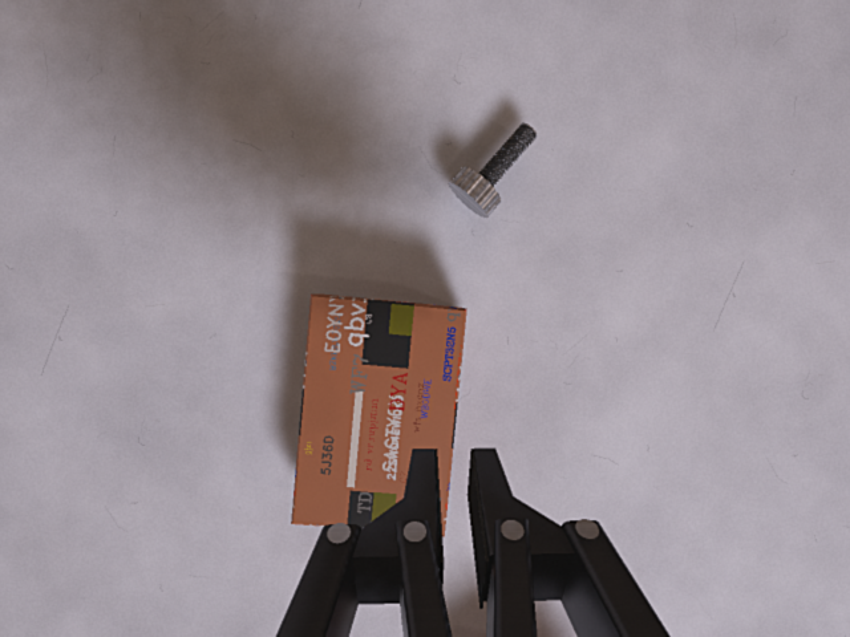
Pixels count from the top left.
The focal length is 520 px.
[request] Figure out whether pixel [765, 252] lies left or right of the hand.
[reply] Right
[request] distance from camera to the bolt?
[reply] 184 mm
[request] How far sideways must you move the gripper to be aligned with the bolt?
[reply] Right 15 mm
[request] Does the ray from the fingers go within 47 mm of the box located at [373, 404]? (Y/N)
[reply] Y
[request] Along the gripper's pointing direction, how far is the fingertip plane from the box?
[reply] 45 mm
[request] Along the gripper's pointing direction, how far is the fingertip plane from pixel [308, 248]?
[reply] 96 mm
